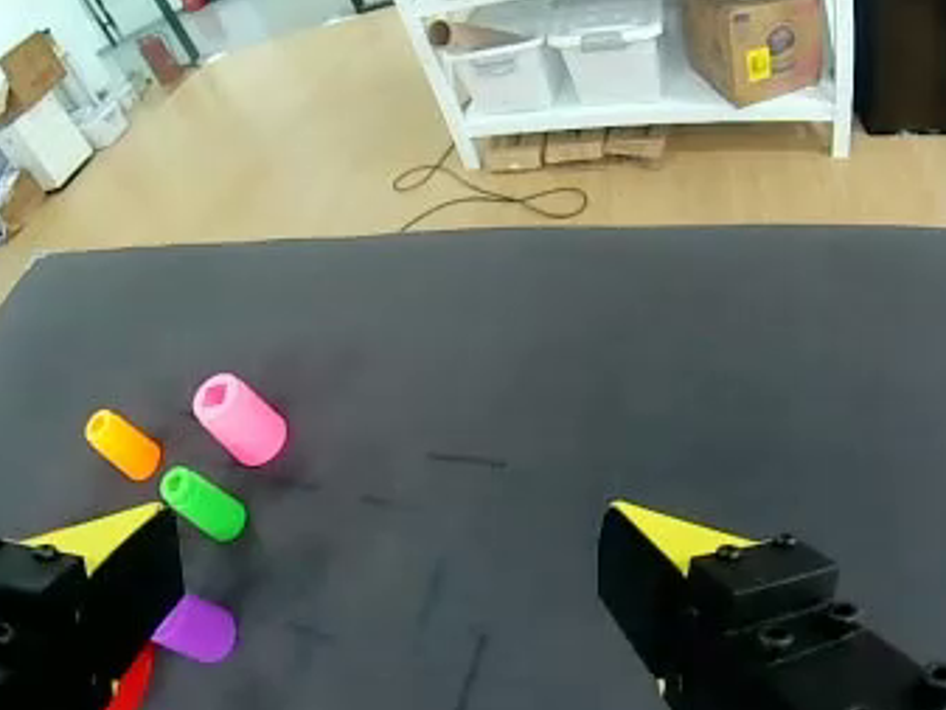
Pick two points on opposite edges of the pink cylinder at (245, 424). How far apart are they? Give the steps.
Physical size: about 6.8 cm
Opposite edges: (201, 384), (280, 456)
Size in pixels = sqrt((280 - 201)^2 + (456 - 384)^2) = 107 px
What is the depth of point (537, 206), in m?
1.56
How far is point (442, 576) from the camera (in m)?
0.28
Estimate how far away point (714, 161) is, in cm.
138.0
